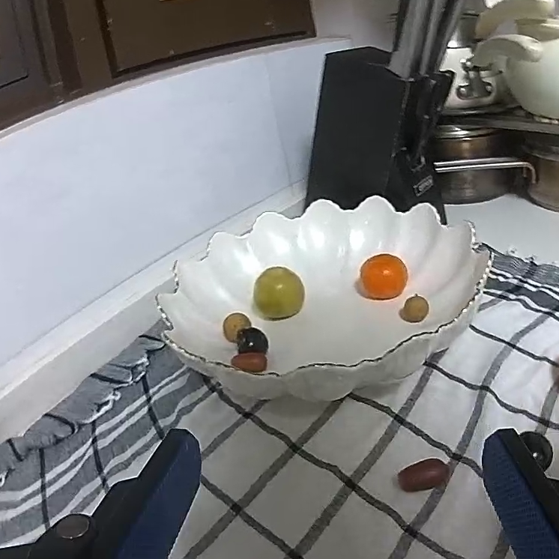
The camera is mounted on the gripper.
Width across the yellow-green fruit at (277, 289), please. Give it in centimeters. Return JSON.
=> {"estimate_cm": 4.7}
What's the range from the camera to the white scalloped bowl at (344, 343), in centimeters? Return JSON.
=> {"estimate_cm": 39.4}
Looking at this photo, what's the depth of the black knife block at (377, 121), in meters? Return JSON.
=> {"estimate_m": 0.446}
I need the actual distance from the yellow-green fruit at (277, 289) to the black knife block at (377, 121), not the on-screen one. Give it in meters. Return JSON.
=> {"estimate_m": 0.203}
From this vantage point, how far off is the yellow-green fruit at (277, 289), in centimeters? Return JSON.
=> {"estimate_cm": 41.4}
